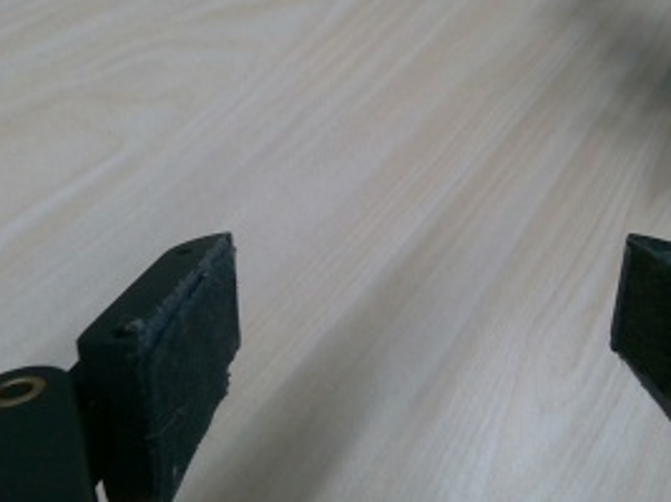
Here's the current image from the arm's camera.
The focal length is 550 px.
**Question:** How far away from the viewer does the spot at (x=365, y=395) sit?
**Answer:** 16.2 cm

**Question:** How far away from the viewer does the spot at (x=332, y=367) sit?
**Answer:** 16.4 cm

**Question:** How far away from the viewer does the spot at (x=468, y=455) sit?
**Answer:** 16.0 cm

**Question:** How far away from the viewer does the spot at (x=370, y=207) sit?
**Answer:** 19.4 cm

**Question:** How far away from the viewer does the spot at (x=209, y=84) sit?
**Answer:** 20.4 cm

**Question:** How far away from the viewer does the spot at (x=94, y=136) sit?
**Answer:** 18.4 cm

